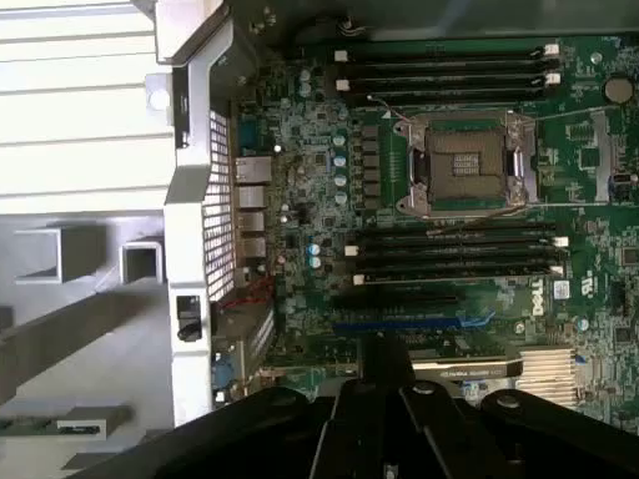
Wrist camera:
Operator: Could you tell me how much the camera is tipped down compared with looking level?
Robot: 85 degrees.
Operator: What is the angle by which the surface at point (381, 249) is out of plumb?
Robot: 76 degrees.
